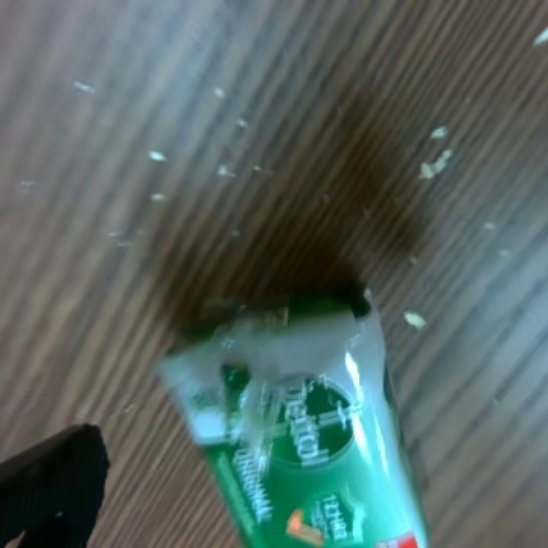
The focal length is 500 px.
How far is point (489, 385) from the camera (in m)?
0.155
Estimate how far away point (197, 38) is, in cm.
11.9
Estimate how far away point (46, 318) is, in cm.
14.5
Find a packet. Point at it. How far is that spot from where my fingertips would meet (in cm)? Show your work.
Where the fingertips would meet: pixel (332, 453), depth ≈ 9.5 cm
Packet: pixel (274, 375), depth ≈ 12.0 cm
Forward = object depth − fingertip depth = 12.0 − 9.5 = 2.5 cm
Right of the fingertips ≈ -1.4 cm
Down from the fingertips ≈ -1.0 cm
Straight-line distance = √(forward² + right² + down²) = √(2.5² + (-1.4)² + (-1.0)²) = 3.0 cm
